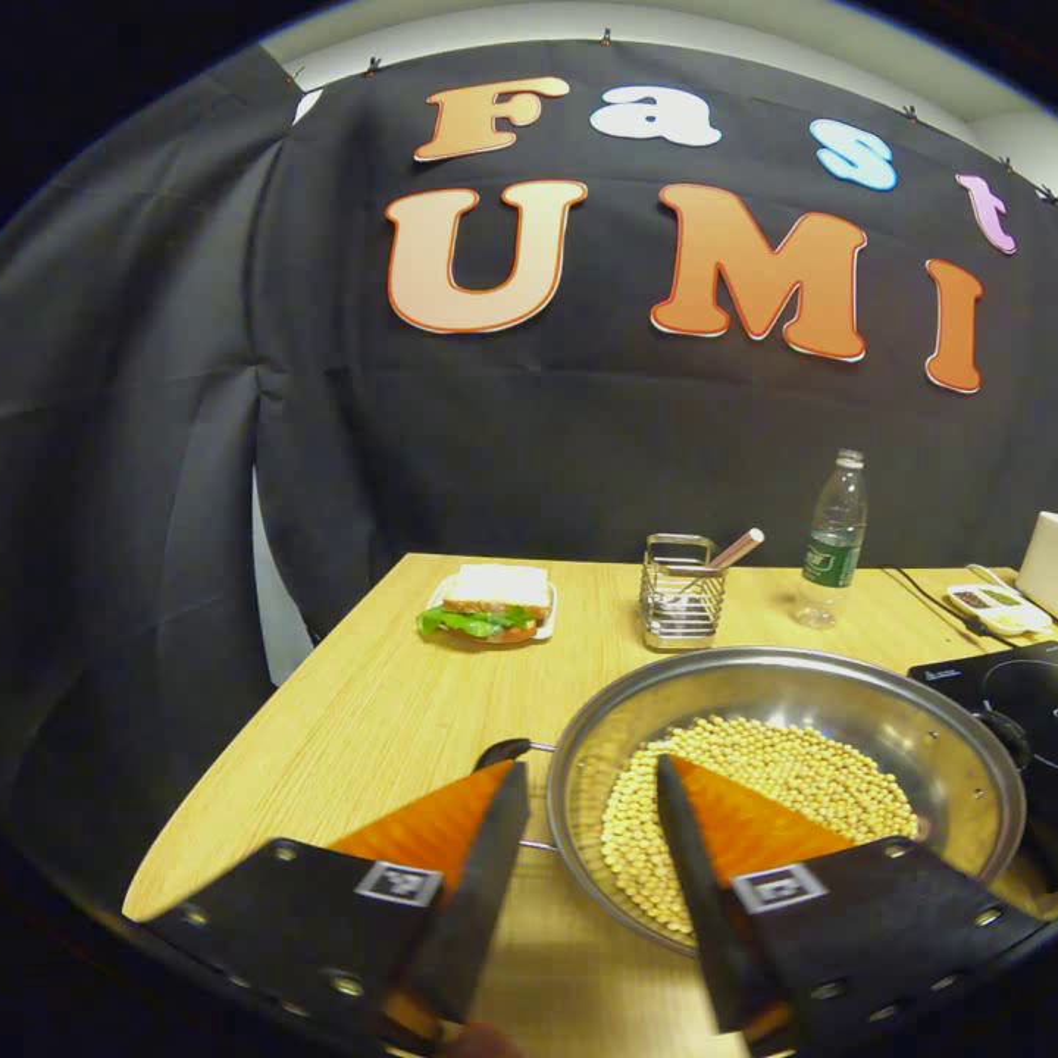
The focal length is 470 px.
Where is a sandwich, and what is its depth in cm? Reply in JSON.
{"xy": [492, 607], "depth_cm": 43.5}
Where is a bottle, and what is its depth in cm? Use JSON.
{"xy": [839, 523], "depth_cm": 46.7}
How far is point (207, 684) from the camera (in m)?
0.522
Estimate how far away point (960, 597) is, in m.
0.514
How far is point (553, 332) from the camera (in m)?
0.639
